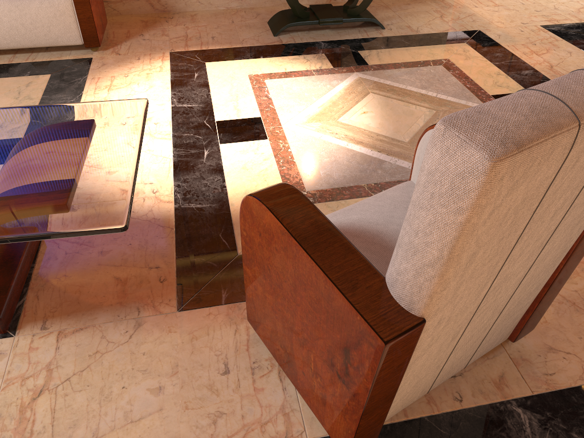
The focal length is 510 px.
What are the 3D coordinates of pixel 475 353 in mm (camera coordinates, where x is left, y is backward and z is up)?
(-504, -1389, -426)

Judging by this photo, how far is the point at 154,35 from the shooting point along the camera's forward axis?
3705 millimetres

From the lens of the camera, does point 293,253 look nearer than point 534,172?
No

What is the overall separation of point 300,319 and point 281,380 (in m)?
0.37

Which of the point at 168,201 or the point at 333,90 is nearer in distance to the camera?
the point at 168,201

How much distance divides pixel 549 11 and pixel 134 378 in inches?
168

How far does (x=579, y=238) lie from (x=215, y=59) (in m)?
2.65

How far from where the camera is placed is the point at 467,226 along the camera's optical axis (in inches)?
30.2

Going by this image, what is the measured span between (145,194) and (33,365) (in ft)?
2.80

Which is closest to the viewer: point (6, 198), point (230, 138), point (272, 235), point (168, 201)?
point (272, 235)

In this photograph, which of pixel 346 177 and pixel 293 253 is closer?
pixel 293 253

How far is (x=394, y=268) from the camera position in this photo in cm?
95

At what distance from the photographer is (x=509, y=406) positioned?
4.61ft

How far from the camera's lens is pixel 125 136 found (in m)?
1.60

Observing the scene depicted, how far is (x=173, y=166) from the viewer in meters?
2.34

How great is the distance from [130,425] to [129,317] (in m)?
0.38

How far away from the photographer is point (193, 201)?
2136mm

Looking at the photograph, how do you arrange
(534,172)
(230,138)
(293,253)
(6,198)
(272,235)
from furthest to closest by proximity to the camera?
1. (230,138)
2. (6,198)
3. (272,235)
4. (293,253)
5. (534,172)

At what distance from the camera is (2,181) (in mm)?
1407

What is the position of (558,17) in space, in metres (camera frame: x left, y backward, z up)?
(-2.13, -4.04, 1.44)

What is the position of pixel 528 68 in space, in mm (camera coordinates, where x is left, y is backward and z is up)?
(-1521, -3251, 840)

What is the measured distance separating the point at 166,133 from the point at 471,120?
6.81ft

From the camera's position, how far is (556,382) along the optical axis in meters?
1.46
